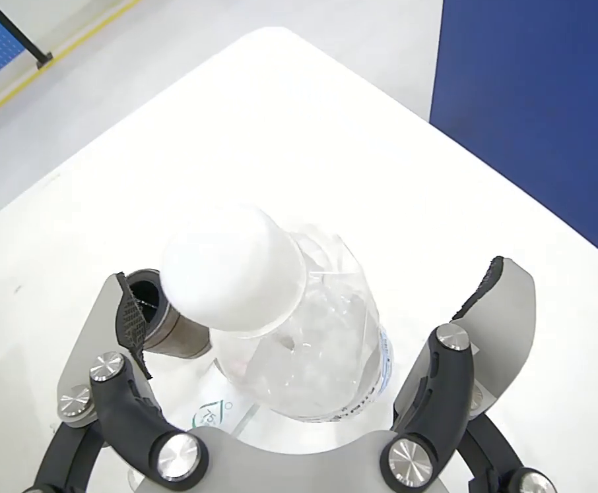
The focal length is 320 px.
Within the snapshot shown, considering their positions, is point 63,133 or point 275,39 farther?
point 63,133

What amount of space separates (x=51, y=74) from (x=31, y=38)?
1.104ft

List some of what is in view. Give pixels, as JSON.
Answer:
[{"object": "bottle", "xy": [303, 354]}]

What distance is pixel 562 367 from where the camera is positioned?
188mm

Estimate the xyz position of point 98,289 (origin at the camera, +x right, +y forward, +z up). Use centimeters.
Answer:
(-20.1, 31.5, -4.3)

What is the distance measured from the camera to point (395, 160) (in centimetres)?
28.3

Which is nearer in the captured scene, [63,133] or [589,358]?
[589,358]

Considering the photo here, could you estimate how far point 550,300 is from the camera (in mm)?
204

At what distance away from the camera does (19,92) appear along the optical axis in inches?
82.05

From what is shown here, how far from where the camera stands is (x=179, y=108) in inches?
15.64

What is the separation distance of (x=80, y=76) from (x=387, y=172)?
2.388 meters

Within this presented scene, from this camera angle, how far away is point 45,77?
2056mm

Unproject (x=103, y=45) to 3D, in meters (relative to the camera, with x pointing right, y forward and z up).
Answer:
(-1.270, 2.003, 1.293)

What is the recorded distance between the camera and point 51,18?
2.066 meters

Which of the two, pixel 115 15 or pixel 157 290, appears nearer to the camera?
pixel 157 290

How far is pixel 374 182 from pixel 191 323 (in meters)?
0.185

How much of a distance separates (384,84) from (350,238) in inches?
46.46

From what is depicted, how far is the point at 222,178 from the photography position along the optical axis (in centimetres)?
33.0
